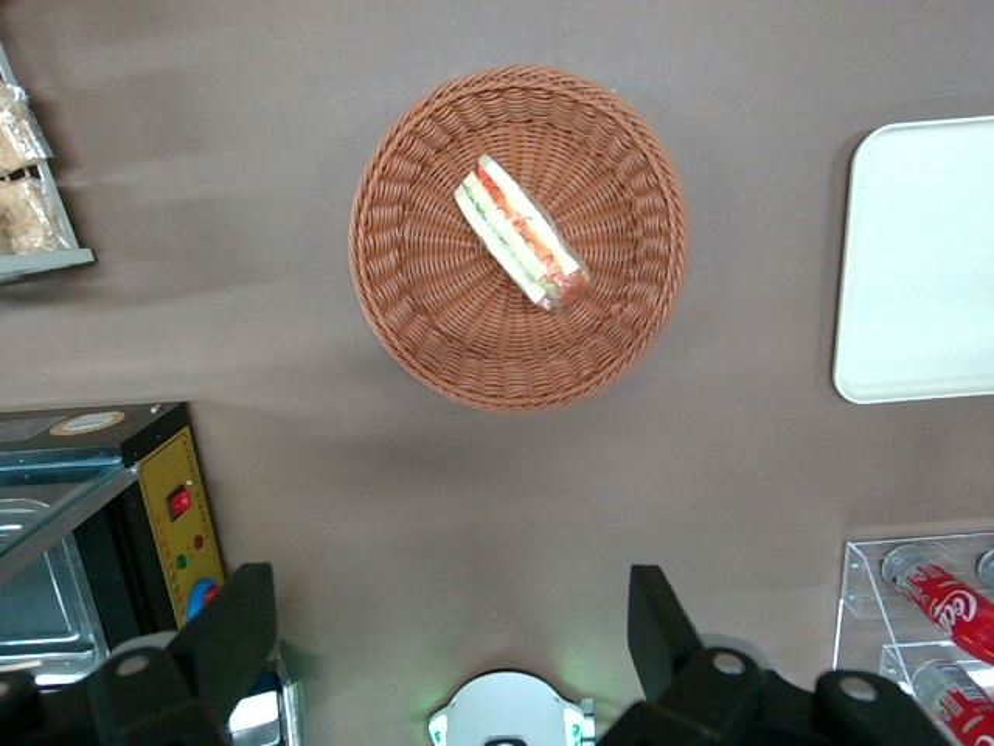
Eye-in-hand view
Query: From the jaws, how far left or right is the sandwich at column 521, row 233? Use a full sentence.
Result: To be in line with the sandwich at column 521, row 233, the fingertips should slide 3.0 centimeters to the right.
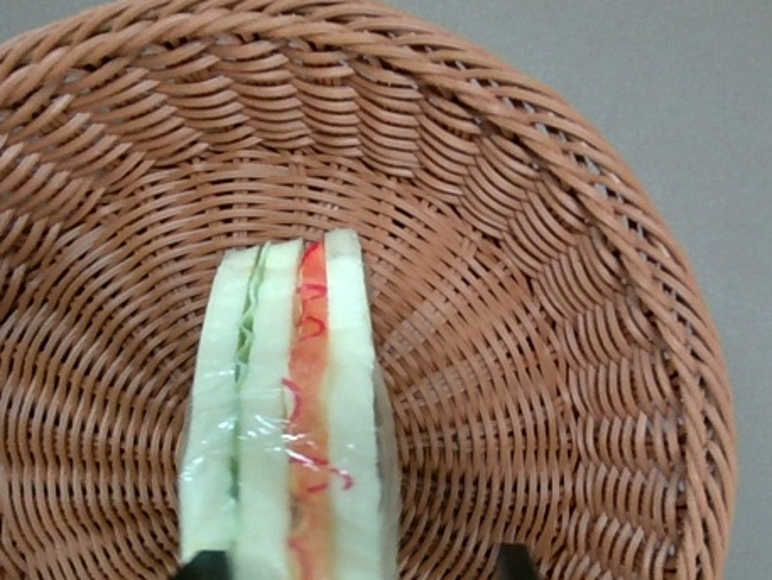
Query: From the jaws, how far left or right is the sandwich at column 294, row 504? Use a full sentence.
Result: To be in line with the sandwich at column 294, row 504, the fingertips should slide 1.7 centimeters to the left.
